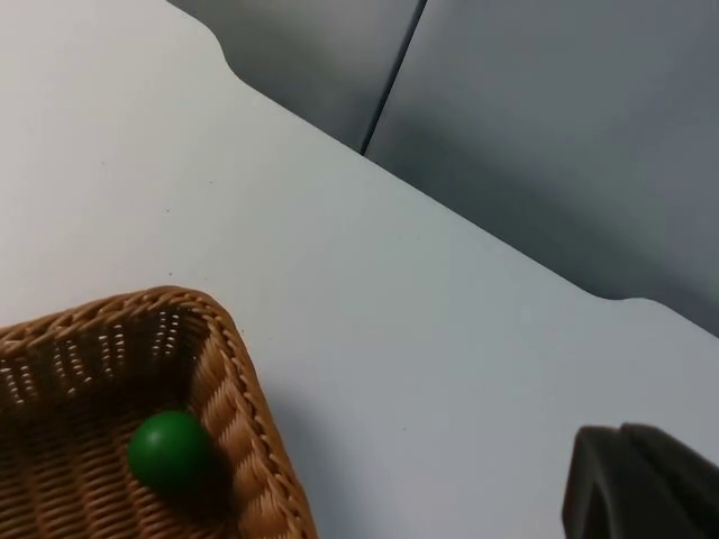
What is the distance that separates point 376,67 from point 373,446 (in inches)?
11.77

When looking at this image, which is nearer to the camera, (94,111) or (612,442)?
(612,442)

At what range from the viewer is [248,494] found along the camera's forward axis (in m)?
0.376

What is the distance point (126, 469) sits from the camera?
39.7cm

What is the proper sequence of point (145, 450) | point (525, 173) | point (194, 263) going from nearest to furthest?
point (145, 450) → point (194, 263) → point (525, 173)

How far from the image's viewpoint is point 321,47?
562 mm

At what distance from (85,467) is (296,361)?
142 mm

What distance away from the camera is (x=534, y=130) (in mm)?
531

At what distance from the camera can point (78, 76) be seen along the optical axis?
0.506 metres

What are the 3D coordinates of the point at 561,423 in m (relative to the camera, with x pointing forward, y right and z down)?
(0.493, 0.145, 0.097)

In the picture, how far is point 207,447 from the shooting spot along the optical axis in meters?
0.392

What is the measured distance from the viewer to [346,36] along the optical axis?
544 mm

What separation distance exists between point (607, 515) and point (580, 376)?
436mm

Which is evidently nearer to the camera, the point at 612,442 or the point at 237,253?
the point at 612,442

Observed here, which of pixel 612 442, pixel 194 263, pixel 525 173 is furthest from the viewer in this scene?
pixel 525 173

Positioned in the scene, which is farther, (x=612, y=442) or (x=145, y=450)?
(x=145, y=450)

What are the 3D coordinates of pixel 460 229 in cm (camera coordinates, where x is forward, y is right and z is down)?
(54.2, 8.1, -4.7)

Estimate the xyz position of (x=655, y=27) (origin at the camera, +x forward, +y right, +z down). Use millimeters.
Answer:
(438, 188, -166)

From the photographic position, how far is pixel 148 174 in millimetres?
489

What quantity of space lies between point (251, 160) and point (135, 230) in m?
0.103

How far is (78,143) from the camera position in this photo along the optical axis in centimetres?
48.4

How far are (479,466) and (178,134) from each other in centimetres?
32.1

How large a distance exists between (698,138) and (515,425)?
236 millimetres
